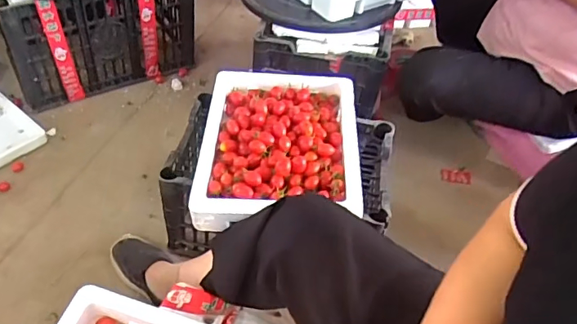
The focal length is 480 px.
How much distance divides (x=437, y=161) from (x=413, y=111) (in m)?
0.149

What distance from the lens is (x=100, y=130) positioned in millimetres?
1145

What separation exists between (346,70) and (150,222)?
535mm

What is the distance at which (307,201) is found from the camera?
590 millimetres

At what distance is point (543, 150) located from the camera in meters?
1.112

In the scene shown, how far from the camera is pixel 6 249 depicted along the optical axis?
2.877 feet

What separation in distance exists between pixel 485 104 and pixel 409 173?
0.754ft

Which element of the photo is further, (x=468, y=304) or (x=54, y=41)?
(x=54, y=41)

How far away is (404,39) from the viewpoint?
60.93 inches

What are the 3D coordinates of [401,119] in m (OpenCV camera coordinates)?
(0.286, -0.109, 1.310)

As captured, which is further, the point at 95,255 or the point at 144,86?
the point at 144,86

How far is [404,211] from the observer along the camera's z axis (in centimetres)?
106.6

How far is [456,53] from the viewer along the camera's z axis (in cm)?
102.9

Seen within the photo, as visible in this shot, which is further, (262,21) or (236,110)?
(262,21)

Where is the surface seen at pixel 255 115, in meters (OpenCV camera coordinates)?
(-0.062, -0.083, 0.864)

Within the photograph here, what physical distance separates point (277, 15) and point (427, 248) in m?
0.588

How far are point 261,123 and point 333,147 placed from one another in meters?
0.135

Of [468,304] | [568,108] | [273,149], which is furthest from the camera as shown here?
[568,108]

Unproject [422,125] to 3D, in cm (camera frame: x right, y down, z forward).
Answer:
(34.1, -9.4, 131.7)

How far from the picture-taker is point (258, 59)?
112.0 cm

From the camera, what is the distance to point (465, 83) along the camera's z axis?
101.9cm

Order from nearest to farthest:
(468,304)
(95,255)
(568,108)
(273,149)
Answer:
1. (468,304)
2. (273,149)
3. (95,255)
4. (568,108)

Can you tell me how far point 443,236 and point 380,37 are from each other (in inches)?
17.60
